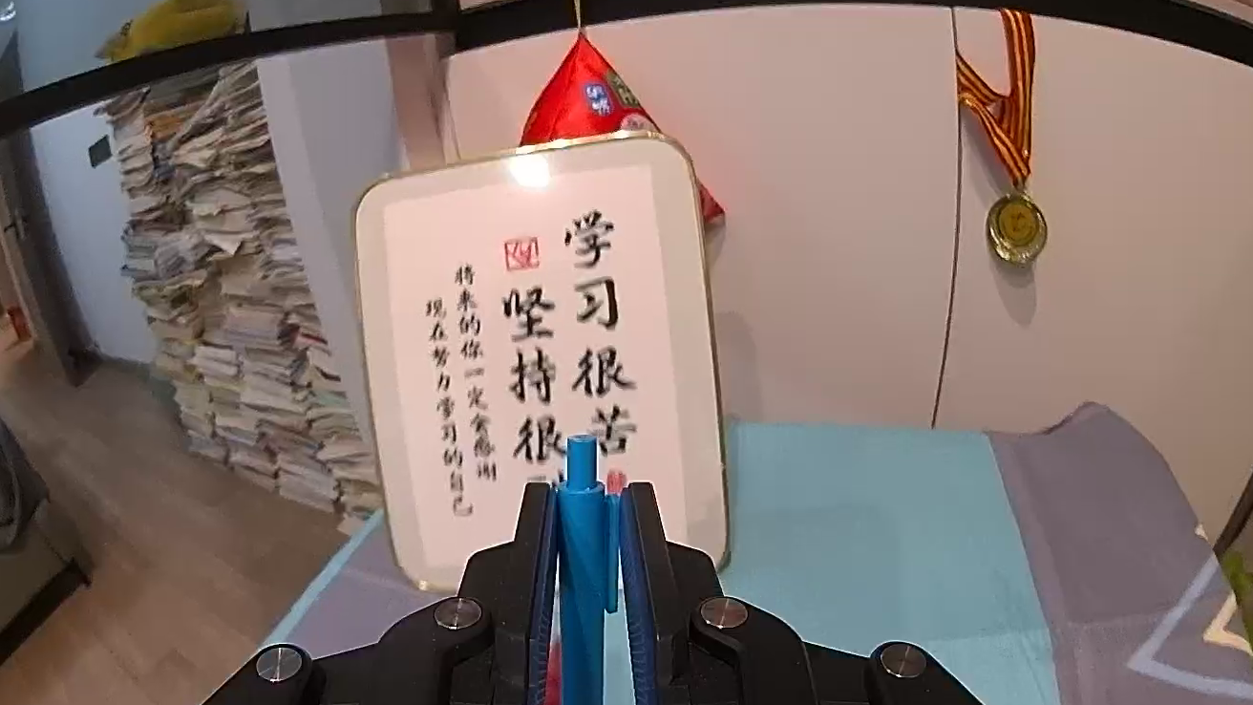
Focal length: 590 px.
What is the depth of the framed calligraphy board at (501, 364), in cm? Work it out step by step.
Actual span ≈ 19.0 cm
Edges: (368, 378), (712, 343)
Span in the image = √((712 - 368)² + (378 - 343)²) = 346 px
Depth = focal length · actual span / span in the image = 590 · 19.0 / 346 = 32.4 cm
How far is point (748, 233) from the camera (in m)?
0.547
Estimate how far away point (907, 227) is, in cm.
48.2
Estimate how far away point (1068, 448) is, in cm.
32.1
